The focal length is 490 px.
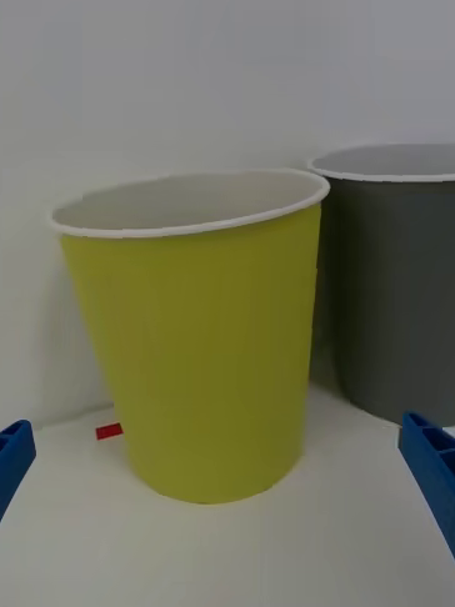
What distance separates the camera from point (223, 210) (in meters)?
0.46

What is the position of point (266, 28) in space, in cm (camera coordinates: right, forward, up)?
(3.6, 44.2, 25.3)

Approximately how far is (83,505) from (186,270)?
232mm

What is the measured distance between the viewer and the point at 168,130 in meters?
0.44

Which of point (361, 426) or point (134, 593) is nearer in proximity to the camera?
point (134, 593)

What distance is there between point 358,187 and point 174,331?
0.18 metres

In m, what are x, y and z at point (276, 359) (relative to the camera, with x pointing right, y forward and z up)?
(0.034, 0.345, -0.039)

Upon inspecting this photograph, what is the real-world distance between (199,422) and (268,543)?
98 millimetres

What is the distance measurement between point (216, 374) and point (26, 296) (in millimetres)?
221

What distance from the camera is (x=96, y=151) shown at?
16.86 inches

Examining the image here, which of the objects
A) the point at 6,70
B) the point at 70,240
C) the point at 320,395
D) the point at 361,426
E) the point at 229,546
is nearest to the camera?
the point at 70,240

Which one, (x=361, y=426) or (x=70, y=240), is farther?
(x=361, y=426)

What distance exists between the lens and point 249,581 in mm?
323

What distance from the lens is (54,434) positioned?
0.48m

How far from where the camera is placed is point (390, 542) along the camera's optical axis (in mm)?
339

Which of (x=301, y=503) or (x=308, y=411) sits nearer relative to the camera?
(x=301, y=503)

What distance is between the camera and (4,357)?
465mm

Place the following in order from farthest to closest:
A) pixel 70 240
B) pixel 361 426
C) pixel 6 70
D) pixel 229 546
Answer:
pixel 361 426, pixel 6 70, pixel 229 546, pixel 70 240

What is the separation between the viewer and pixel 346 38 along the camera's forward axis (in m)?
0.47

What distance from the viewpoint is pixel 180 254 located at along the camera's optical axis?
0.28 metres

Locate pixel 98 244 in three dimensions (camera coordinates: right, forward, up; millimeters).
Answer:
(-77, 291, 35)

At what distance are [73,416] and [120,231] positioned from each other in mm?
295

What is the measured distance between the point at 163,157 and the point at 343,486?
32.2 centimetres
